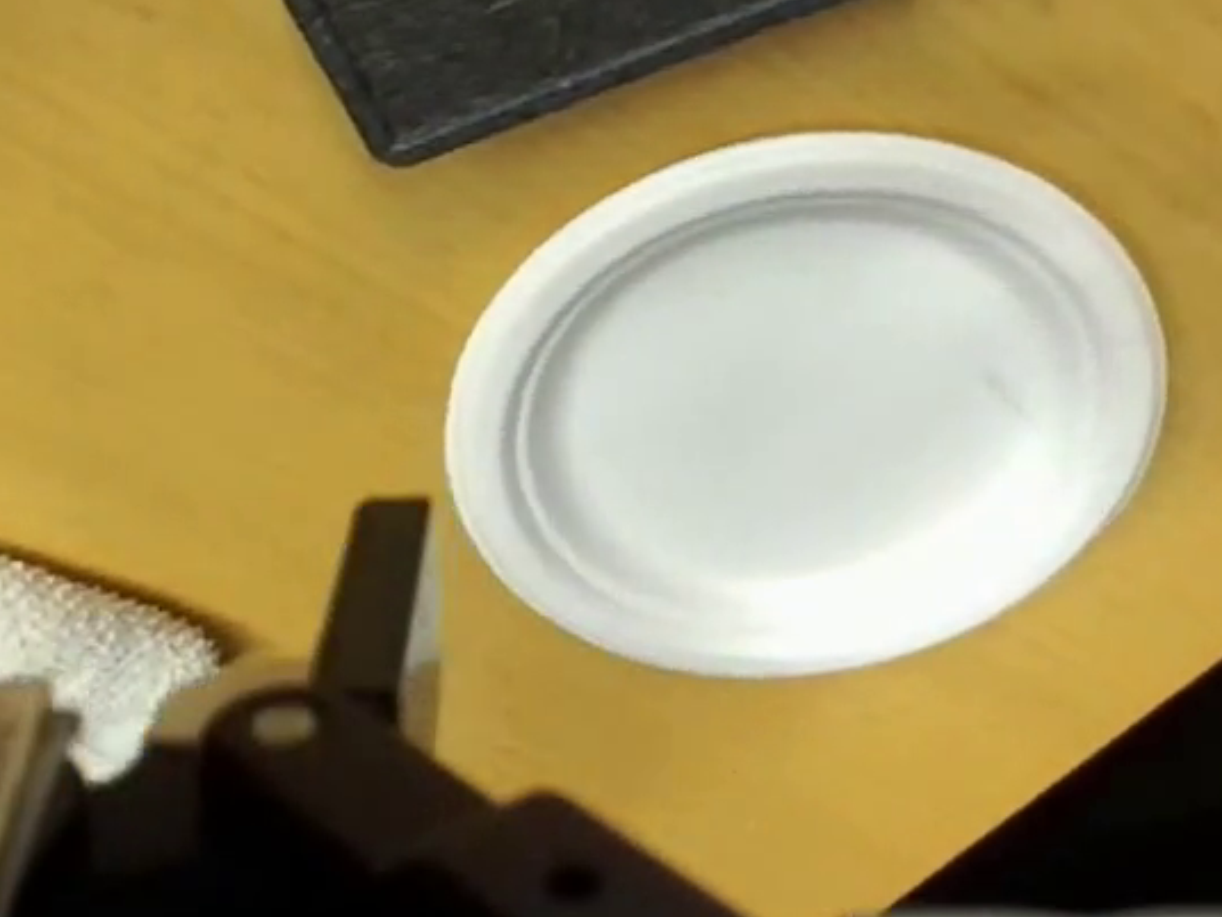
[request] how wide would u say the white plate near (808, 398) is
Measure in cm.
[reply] 17.3 centimeters
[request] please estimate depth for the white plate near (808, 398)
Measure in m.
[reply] 0.411 meters
